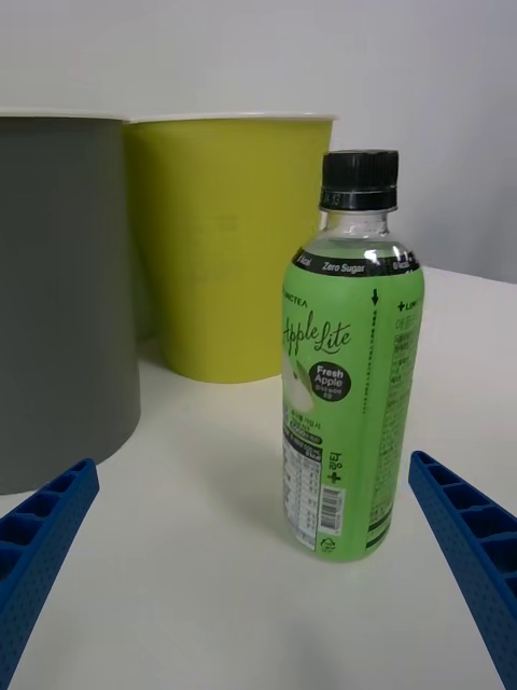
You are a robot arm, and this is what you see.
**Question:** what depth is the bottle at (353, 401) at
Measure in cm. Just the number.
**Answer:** 18.6

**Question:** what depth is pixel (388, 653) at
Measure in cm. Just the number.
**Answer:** 19.2

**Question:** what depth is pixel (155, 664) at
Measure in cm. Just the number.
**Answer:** 18.8

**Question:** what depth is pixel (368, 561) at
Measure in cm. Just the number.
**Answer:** 23.6

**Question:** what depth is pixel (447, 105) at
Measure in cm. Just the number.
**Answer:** 75.4

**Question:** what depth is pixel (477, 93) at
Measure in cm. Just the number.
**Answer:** 80.0

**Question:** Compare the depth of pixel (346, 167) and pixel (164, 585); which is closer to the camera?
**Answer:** pixel (346, 167)

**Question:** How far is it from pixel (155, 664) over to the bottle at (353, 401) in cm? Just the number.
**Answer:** 14.8

